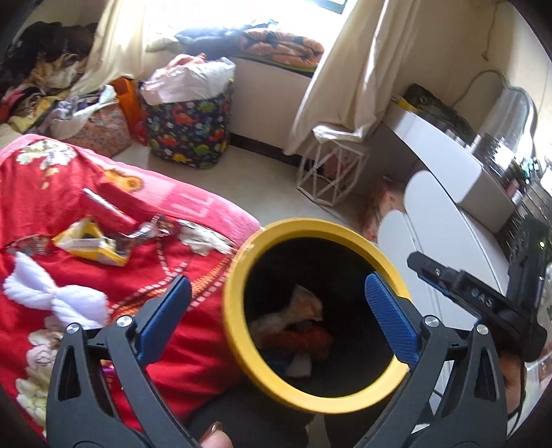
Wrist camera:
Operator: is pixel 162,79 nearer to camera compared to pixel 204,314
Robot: no
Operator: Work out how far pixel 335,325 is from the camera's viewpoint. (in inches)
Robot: 14.6
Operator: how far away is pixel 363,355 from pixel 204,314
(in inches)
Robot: 10.3
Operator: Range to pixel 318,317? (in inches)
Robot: 14.6
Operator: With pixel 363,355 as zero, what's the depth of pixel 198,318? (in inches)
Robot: -3.3
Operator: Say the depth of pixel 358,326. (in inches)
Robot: 12.8
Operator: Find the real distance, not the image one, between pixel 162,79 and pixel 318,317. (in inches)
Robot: 44.3
